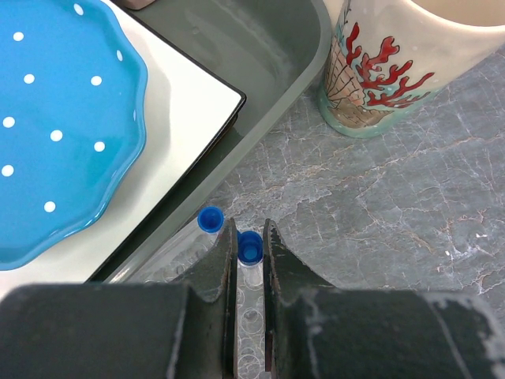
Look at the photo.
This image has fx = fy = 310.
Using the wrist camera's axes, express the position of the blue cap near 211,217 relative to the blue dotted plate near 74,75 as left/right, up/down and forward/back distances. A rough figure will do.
Right by 10 cm, down by 9 cm, back by 5 cm
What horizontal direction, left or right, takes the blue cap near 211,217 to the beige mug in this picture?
Right
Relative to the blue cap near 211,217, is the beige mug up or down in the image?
Up
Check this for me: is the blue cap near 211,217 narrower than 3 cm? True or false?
True
